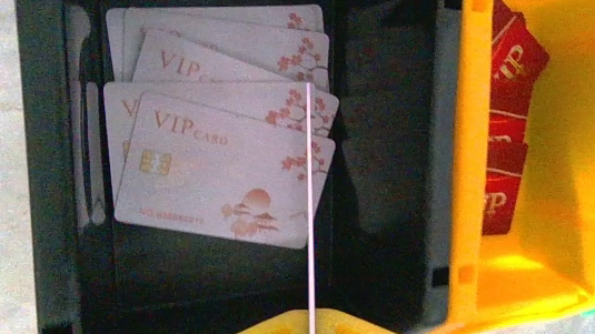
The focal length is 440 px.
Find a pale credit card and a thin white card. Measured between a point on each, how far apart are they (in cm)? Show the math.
Pale credit card: at (211, 172), depth: about 18.6 cm
Thin white card: at (294, 53), depth: about 19.2 cm
Difference across the image: about 6.3 cm
Depth difference = 19.2 - 18.6 = 0.6 cm
Distance = sqrt(difference across the image^2 + depth difference^2) = sqrt(6.3^2 + 0.6^2) = 6.3 cm
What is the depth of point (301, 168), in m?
0.200
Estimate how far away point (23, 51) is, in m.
0.097
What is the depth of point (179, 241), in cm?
18.9
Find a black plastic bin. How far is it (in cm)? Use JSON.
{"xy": [132, 297], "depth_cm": 18.6}
